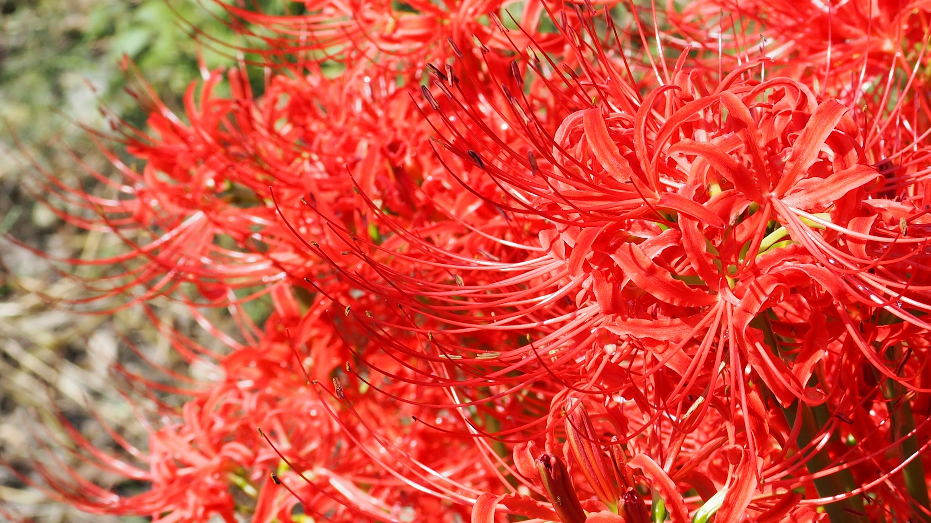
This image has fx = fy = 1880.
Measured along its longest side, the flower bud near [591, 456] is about 3.4 cm.
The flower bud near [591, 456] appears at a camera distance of 55.5 cm.
